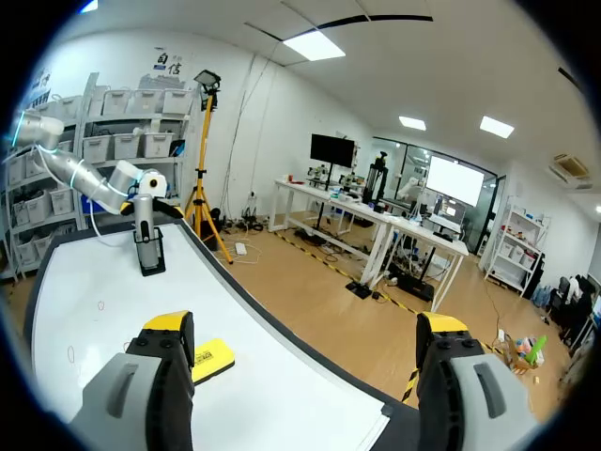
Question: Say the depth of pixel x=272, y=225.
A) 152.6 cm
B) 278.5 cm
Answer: B

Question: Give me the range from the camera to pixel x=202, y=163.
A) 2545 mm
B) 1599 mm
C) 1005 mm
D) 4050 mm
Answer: B

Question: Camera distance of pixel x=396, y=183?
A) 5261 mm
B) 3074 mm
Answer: A

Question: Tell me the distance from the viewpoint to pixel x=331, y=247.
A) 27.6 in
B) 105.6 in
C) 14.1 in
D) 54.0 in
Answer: B

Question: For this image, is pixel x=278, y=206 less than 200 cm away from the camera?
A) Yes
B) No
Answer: B

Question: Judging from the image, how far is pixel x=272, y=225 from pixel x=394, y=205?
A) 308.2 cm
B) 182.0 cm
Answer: B

